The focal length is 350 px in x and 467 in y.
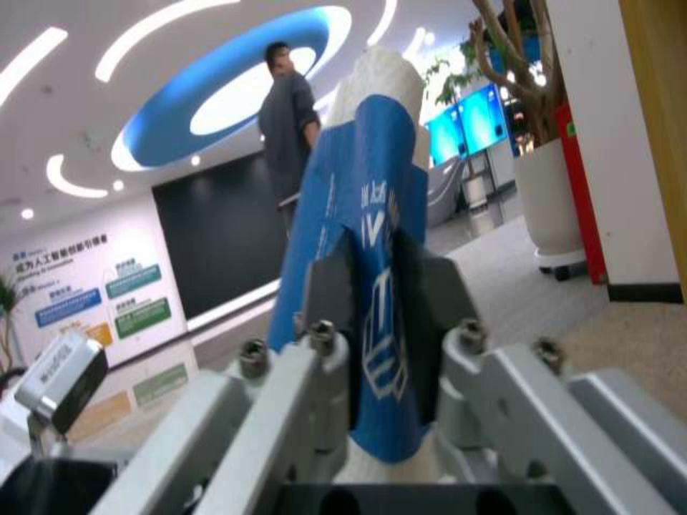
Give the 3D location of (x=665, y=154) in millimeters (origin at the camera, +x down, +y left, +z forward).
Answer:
(-110, -453, 481)

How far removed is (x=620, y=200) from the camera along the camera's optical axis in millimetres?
1182

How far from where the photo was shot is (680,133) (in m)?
0.475

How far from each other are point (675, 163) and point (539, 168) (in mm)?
1332

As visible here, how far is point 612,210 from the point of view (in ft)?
3.991

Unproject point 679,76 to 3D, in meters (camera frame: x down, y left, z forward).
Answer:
(-0.192, -0.468, 0.477)

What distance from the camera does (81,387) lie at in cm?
20.8

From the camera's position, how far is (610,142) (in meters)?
1.191

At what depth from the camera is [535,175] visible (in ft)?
5.608

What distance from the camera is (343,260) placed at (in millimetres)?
106

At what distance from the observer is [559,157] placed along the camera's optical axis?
163.8 cm

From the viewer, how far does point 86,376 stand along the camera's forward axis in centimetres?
21.0

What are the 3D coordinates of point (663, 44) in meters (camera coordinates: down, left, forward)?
(-0.222, -0.440, 0.471)
